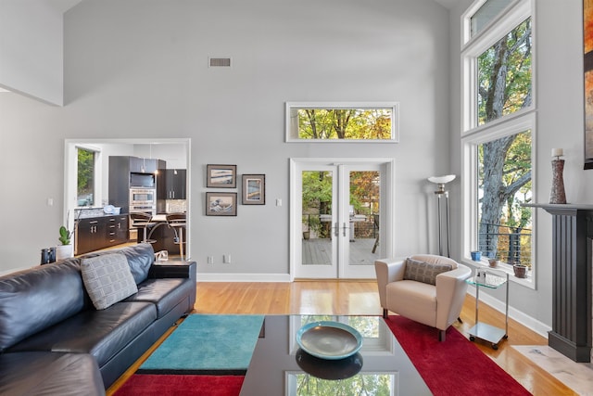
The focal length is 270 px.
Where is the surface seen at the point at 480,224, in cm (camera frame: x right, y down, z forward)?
(281, 41, 419)

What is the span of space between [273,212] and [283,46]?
2.87m

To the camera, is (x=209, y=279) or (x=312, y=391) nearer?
(x=312, y=391)

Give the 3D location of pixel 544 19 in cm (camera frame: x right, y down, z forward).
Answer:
(260, -188, 287)

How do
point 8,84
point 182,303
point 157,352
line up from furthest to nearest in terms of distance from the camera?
1. point 8,84
2. point 182,303
3. point 157,352

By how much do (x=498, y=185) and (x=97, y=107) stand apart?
654 centimetres

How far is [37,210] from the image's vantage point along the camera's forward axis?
4898 mm

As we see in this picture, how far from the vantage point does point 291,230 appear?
4691 millimetres

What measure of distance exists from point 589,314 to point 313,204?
347 centimetres

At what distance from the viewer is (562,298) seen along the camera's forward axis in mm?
2500

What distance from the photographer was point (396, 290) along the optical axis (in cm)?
298

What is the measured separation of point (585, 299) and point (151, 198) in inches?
377

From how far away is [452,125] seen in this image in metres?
4.61

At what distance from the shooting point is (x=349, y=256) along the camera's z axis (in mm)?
4816

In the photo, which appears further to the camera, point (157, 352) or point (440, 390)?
point (157, 352)

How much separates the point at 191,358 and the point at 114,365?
0.60 metres

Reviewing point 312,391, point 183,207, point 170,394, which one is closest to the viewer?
point 312,391

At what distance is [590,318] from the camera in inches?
92.3

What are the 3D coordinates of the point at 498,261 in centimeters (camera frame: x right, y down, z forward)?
(263, 82, 357)

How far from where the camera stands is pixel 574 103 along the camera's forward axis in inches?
102

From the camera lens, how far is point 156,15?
4777 millimetres

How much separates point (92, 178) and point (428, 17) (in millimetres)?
8810

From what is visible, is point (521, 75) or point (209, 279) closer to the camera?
point (521, 75)
